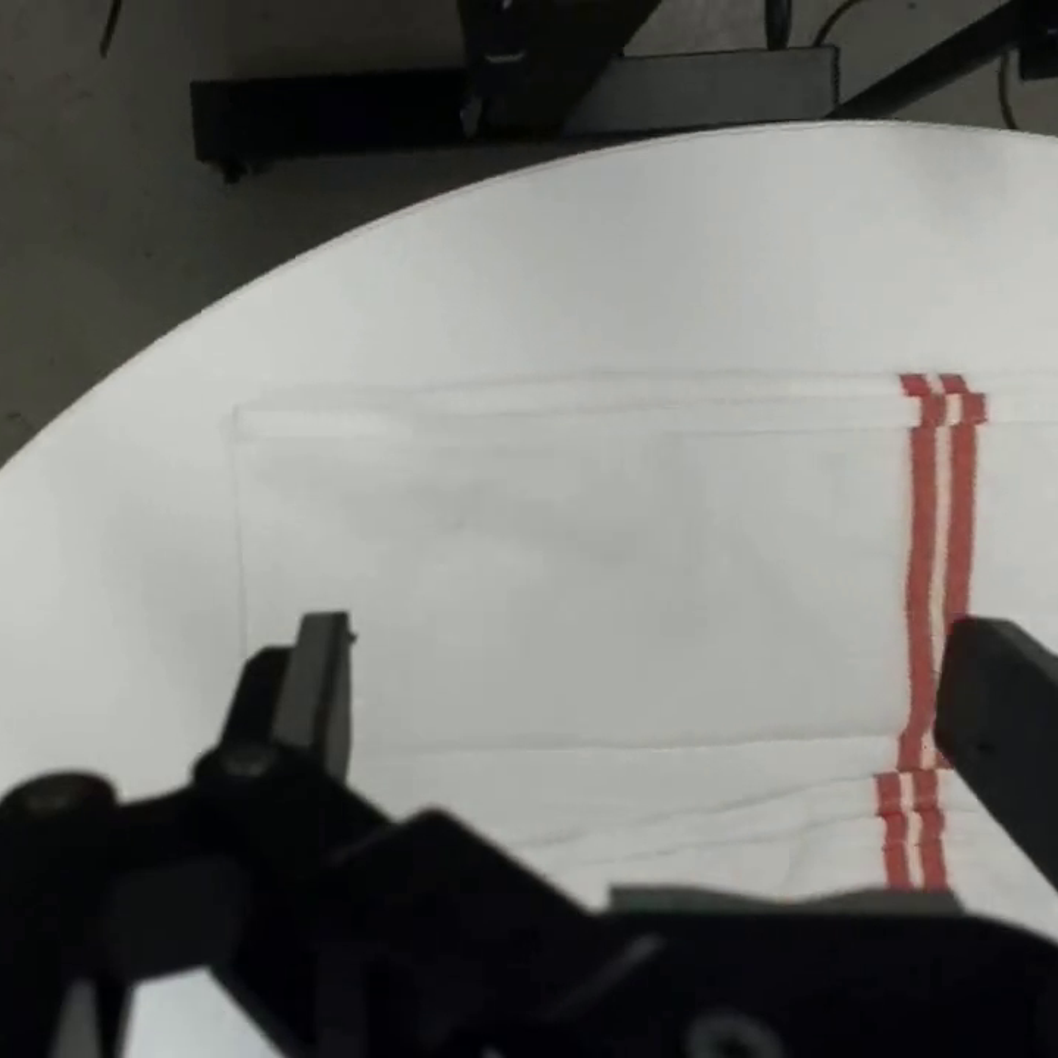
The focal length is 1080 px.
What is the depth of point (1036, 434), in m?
0.405
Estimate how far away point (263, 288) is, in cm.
38.3
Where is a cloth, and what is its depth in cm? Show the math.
Position in the image: (654, 567)
Edges: (689, 883), (696, 378)
Size in pixels = √((696 − 689)² + (883 − 378)²) = 505 px
True size ≈ 19.8 cm
Depth = focal length × true size ÷ size in pixels = 1080 × 19.8 ÷ 505 = 42.3 cm
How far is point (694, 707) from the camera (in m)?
0.417
